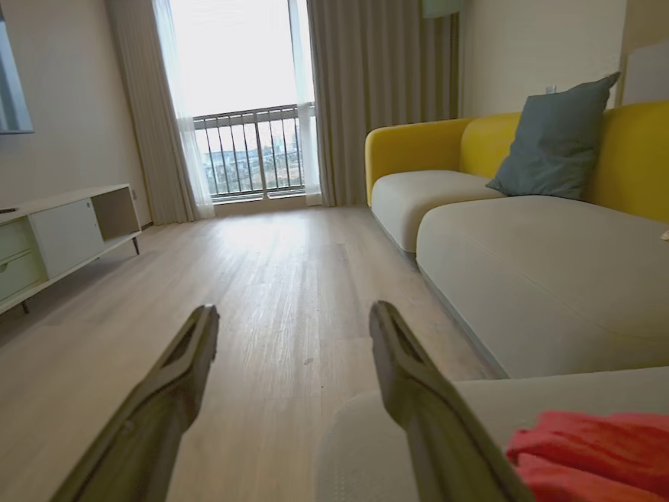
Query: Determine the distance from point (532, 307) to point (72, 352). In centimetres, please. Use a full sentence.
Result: The 3D distance between point (532, 307) and point (72, 352) comes to 148.4 centimetres.
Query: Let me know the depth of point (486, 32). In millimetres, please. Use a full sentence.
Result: The camera is separated from point (486, 32) by 2661 millimetres.
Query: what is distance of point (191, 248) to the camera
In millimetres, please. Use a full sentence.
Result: The distance from the camera to point (191, 248) is 2485 millimetres.
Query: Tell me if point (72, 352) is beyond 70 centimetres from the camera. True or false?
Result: true
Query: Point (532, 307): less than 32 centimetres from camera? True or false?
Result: false
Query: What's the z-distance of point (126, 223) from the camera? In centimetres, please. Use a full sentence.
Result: From the viewpoint of this photo, point (126, 223) is 226.5 centimetres away.
